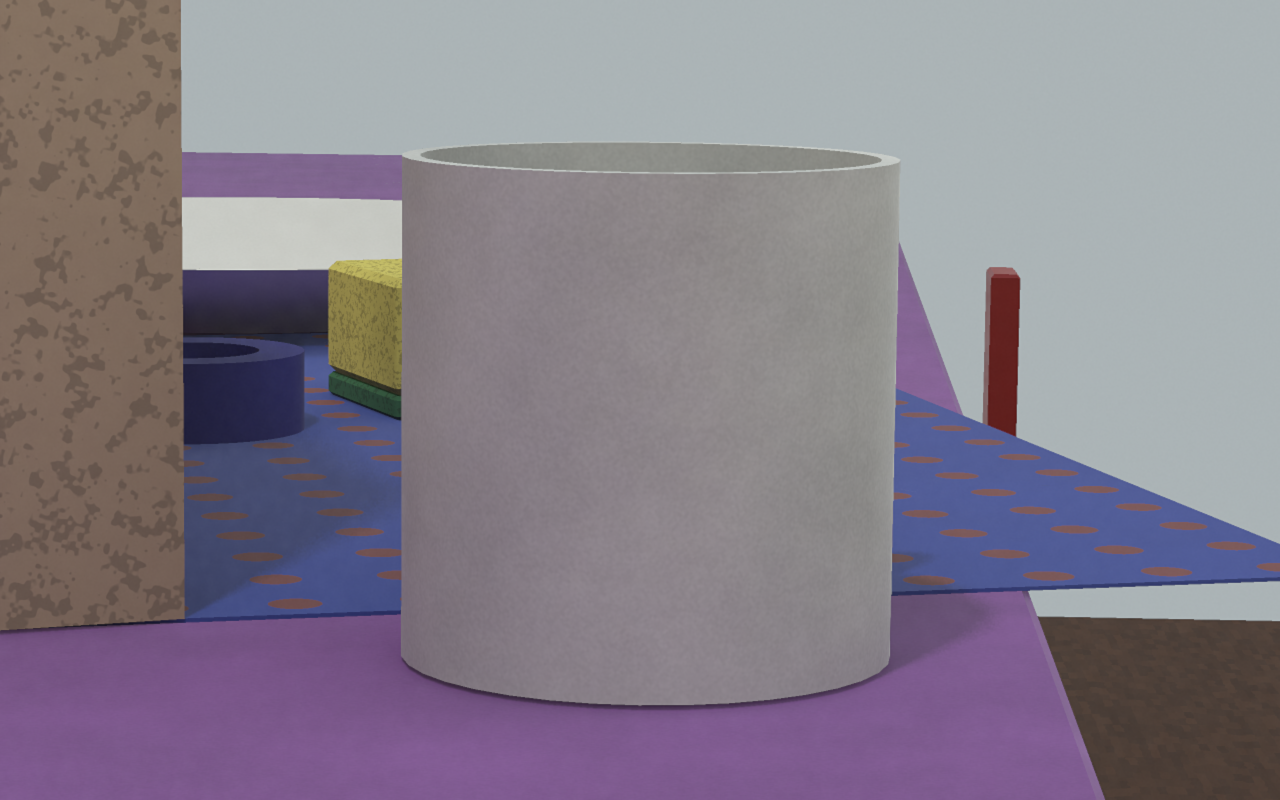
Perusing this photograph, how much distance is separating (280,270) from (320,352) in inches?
1.07

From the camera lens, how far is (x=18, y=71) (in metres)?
0.58

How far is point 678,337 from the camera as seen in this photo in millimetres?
534

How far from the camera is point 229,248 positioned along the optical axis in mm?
1207

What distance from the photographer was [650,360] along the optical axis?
1.753 feet

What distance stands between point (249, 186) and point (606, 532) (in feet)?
3.68

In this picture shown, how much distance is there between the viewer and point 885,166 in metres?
0.56

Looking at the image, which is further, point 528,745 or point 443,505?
point 443,505

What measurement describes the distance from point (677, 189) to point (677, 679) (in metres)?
0.08

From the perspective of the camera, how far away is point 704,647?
1.776 feet

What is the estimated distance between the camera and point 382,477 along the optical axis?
2.509ft

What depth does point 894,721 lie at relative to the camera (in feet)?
1.76

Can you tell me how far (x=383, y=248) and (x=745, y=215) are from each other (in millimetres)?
678

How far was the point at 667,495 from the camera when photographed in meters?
0.54

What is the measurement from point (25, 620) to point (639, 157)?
13.4 cm

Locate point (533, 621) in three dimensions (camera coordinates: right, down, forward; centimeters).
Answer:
(-1.7, 3.5, 54.4)

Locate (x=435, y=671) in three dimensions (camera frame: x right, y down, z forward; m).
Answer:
(-0.033, 0.044, 0.559)

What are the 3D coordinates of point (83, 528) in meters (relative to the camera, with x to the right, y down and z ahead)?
(-0.096, 0.022, 0.597)

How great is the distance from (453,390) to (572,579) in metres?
0.04
